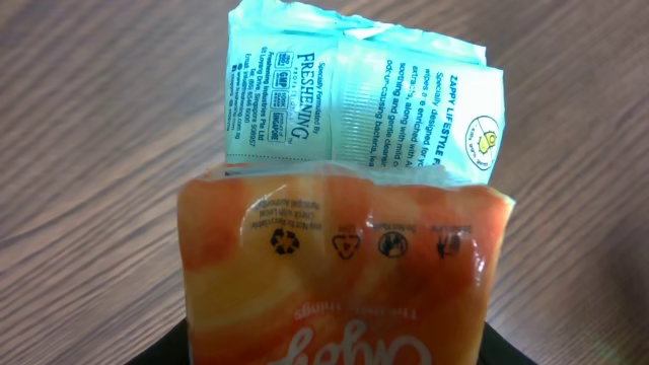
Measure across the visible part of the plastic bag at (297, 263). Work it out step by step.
Real size ~ 5.6 cm
Opposite edges: (183, 263), (495, 263)
Apparent size = 495 - 183 = 312 px
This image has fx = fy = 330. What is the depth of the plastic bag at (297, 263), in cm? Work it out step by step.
Depth = focal length * real size / apparent size = 330 * 5.6 / 312 = 5.9 cm
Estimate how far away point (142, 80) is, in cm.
19.1
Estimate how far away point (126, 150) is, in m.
0.193
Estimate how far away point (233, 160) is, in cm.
8.4
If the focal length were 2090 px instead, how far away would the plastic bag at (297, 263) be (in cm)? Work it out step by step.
Depth = focal length * real size / apparent size = 2090 * 5.6 / 312 = 37.5 cm
